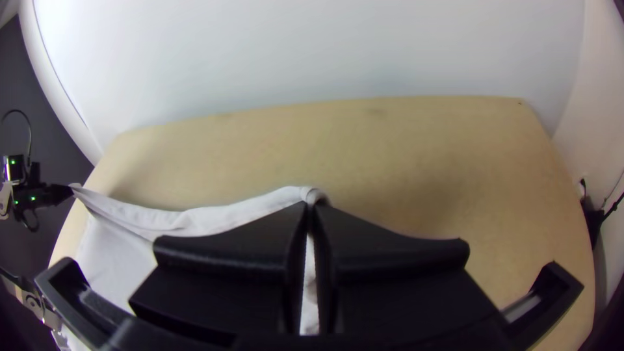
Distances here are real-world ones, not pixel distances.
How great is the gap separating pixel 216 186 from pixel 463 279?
0.323 m

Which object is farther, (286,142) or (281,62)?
(281,62)

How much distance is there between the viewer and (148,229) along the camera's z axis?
24.8 cm

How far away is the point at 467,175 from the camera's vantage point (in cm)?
21.8

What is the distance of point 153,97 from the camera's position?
18.91 inches

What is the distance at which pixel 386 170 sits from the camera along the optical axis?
25.7 centimetres

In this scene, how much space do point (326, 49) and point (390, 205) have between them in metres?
0.274

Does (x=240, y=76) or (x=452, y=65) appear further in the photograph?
(x=240, y=76)

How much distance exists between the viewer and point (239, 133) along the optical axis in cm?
38.9

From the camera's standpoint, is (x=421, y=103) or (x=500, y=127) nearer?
(x=500, y=127)

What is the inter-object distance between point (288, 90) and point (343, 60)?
0.400 feet

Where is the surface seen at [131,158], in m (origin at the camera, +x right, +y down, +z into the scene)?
(-0.472, 0.028, 0.449)

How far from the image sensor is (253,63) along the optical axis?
39.5 centimetres

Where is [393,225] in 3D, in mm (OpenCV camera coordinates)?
(84, 78, 207)

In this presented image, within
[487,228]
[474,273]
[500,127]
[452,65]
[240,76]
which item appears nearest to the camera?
[474,273]

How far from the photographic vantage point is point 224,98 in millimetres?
461

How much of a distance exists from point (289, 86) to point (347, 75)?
0.372 ft

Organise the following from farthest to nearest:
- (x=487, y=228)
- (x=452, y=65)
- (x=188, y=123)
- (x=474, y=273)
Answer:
1. (x=188, y=123)
2. (x=452, y=65)
3. (x=487, y=228)
4. (x=474, y=273)

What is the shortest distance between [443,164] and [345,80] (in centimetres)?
23.3

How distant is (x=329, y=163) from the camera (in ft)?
0.948

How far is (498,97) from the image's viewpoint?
290 mm

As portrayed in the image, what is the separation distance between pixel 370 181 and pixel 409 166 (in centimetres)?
5.3

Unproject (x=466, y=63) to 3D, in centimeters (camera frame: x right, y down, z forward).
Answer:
(28.6, -15.7, 31.6)
